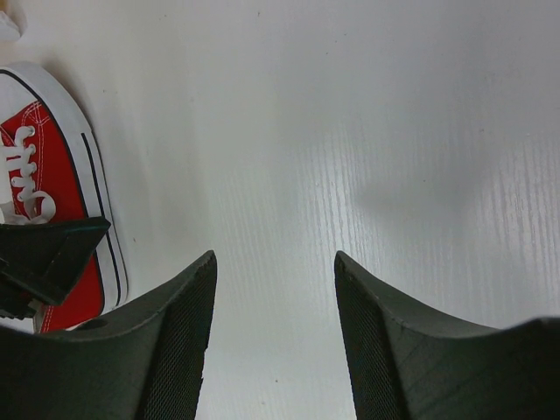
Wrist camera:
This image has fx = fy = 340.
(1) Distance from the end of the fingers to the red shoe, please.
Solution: Looks like 24.7cm.
